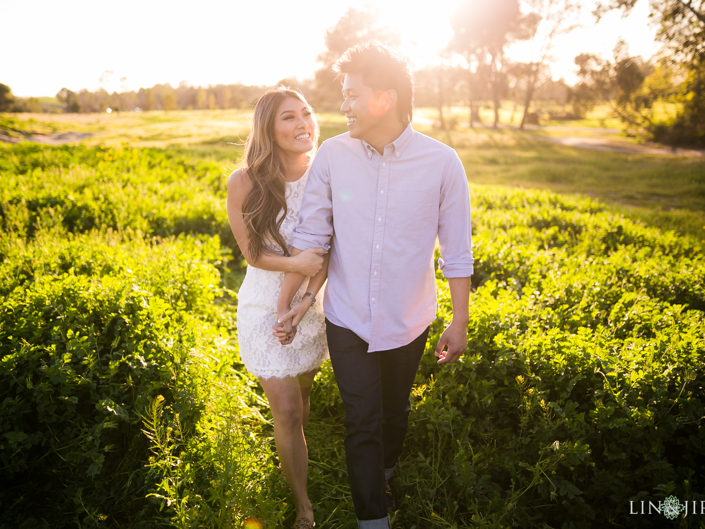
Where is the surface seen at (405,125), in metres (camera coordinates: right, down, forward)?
(0.29, -0.76, 2.38)

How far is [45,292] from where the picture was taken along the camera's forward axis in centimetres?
363

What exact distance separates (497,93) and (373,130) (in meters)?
48.0

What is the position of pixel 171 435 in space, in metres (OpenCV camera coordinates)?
(-1.28, 1.21, 3.07)

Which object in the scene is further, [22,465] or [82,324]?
[82,324]

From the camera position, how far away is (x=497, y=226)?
25.8 ft

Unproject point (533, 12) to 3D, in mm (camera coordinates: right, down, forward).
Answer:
(16317, -22720, 39582)

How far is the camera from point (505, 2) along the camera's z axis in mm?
39586

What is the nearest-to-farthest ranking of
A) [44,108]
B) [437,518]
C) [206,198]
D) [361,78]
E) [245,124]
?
[361,78] → [437,518] → [206,198] → [245,124] → [44,108]

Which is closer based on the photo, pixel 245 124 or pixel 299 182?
pixel 299 182

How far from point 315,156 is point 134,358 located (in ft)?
6.70

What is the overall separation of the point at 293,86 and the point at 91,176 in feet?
28.2

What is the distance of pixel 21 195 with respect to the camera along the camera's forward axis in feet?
25.2

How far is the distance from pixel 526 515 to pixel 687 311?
9.82ft

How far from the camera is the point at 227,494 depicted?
242cm

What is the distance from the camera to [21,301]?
3572 mm

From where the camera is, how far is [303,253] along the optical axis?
2.47 meters

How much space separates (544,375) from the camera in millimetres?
3193

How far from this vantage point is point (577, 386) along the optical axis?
10.3 ft

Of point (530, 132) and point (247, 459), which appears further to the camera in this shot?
point (530, 132)

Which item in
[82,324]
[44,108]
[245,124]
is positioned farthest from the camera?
[44,108]

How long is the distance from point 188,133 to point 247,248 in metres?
34.0

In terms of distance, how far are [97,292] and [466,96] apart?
6666 cm
